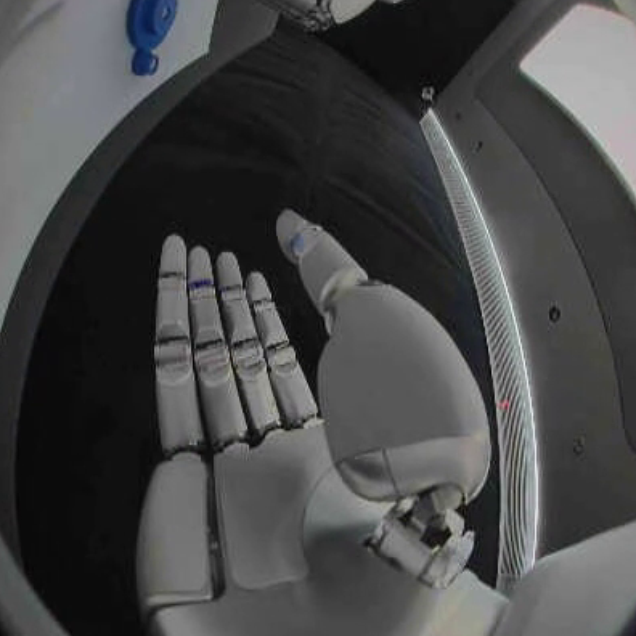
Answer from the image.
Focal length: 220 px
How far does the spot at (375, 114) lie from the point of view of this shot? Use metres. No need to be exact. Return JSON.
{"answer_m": 1.53}

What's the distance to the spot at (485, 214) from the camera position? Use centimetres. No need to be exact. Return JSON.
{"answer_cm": 141}

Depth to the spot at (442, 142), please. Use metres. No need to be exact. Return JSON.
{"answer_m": 1.98}

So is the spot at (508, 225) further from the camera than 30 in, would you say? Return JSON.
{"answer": true}

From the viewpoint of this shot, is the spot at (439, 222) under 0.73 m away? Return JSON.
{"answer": false}

